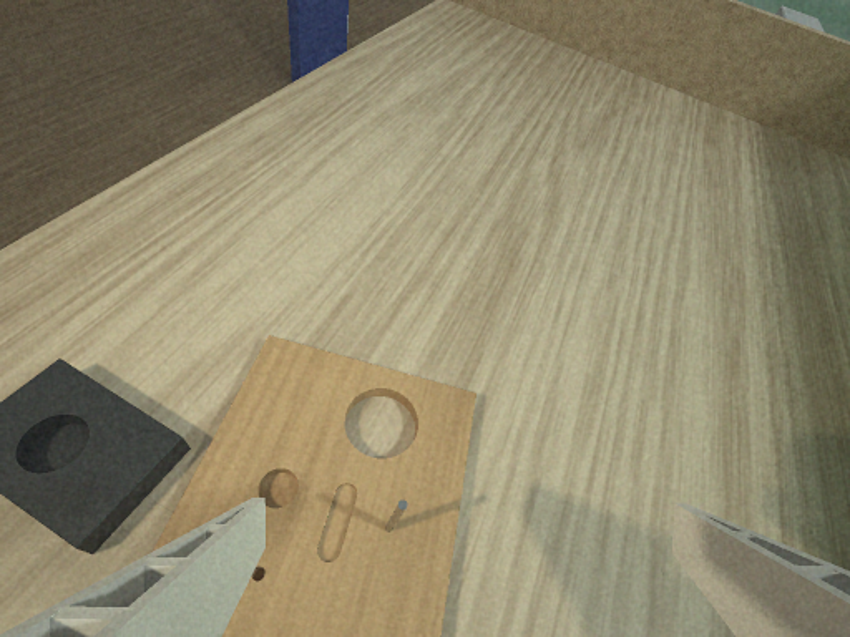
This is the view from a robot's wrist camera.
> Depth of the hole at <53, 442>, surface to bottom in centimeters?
Around 1.2 cm
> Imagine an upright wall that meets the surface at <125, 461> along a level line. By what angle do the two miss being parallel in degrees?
Around 90 deg
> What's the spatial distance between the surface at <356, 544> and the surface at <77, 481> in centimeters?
Around 13.8 cm
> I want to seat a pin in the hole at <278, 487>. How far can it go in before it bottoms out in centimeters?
Around 0.8 cm
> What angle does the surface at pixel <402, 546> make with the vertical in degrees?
Around 90 deg
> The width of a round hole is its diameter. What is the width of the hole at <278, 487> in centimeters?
Around 2.0 cm
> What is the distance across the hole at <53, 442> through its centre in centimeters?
Around 3.0 cm
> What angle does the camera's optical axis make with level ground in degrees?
Around 52 deg
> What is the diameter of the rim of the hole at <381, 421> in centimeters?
Around 4.5 cm
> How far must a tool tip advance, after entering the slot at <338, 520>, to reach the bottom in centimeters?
Around 0.4 cm
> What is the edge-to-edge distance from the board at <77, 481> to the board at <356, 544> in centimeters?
Around 1.2 cm
